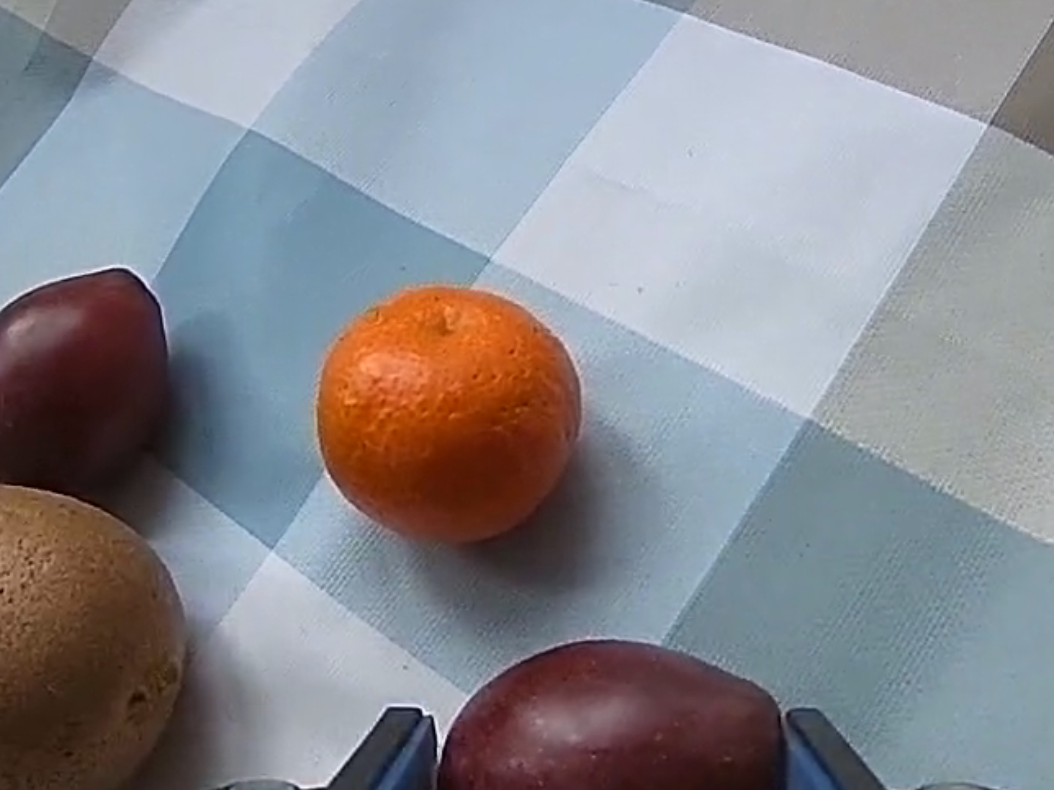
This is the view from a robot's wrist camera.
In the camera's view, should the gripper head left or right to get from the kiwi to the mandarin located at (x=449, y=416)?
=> right
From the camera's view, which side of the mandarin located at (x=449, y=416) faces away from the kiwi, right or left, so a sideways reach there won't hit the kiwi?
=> right
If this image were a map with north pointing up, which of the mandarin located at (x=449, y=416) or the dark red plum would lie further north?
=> the mandarin
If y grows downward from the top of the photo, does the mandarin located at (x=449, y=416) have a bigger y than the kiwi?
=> no
